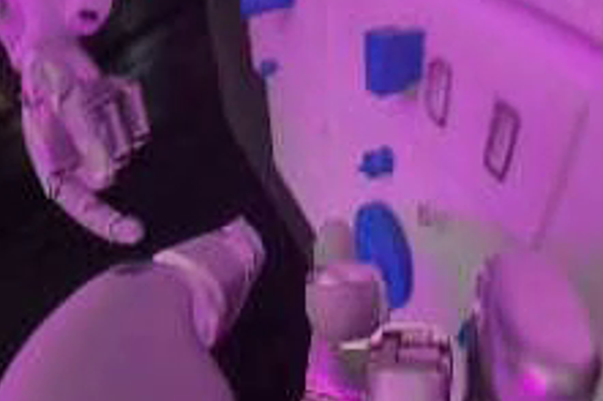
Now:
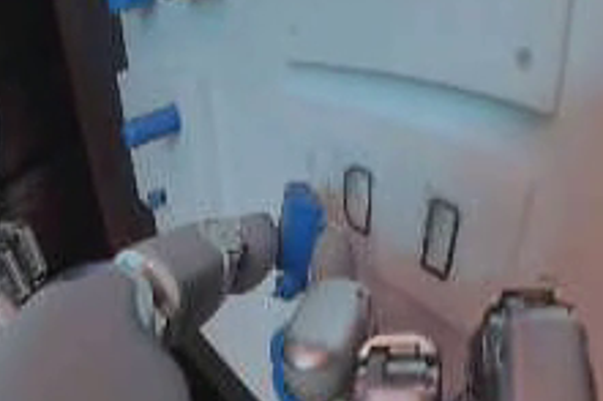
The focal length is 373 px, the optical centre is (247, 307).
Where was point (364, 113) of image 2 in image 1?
[449, 13]
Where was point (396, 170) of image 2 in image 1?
[471, 70]
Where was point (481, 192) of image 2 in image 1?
[539, 106]
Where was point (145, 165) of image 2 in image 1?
[261, 34]
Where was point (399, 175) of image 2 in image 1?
[473, 76]
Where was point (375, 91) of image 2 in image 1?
out of view
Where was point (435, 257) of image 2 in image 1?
[495, 158]
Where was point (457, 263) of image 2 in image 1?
[513, 168]
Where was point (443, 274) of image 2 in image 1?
[500, 175]
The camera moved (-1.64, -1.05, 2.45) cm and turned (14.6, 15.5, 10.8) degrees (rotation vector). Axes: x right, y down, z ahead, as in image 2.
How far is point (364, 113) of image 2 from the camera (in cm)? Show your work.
Match in image 1: (449, 13)
Lens distortion: too large to triangulate
Estimated depth ≈ 13.0 cm
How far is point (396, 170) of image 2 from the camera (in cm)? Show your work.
Match in image 1: (471, 70)
Lens distortion: too large to triangulate
Estimated depth ≈ 12.5 cm
